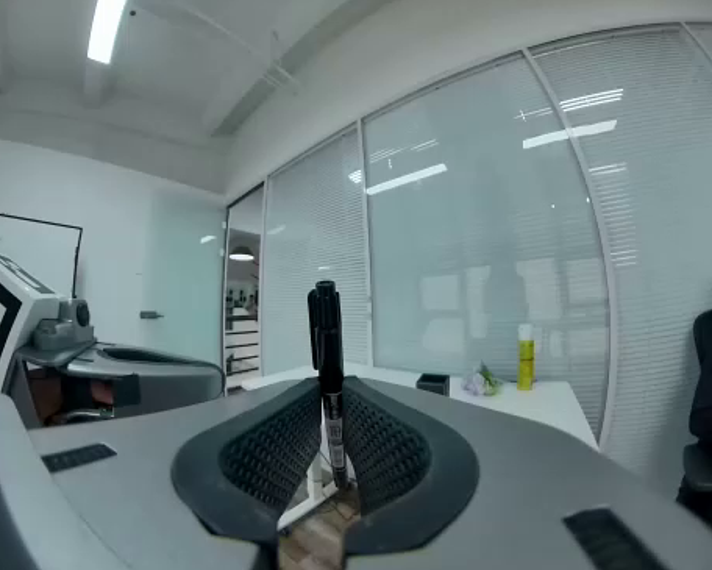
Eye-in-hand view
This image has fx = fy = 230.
In camera coordinates, the spot at (177,124) has a depth of 2028 mm.
In camera coordinates, the spot at (464,302) has a depth of 1011 mm.
In camera coordinates, the spot at (367,188) has a depth of 1339 mm.
In camera coordinates, the spot at (506,384) has a depth of 818 mm.
In camera coordinates, the spot at (191,60) has a depth of 1513 mm.
In camera coordinates, the spot at (433,161) has a depth of 1100 mm.
The camera sees the spot at (391,375) at a depth of 1098 mm.
